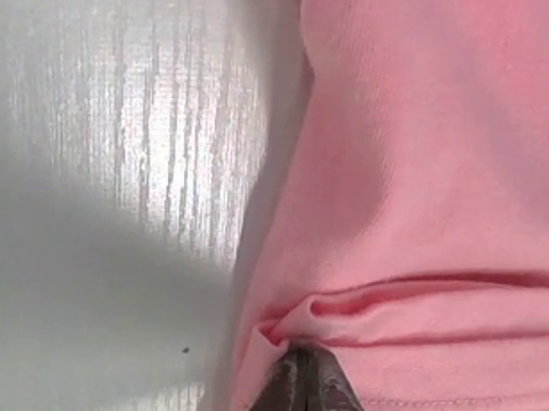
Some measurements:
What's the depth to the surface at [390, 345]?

It's 15.8 cm away.

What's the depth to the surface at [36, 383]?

It's 11.9 cm away.

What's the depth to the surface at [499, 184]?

It's 16.2 cm away.

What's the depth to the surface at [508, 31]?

It's 15.0 cm away.

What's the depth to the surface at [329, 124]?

It's 13.6 cm away.

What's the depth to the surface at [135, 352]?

It's 12.7 cm away.

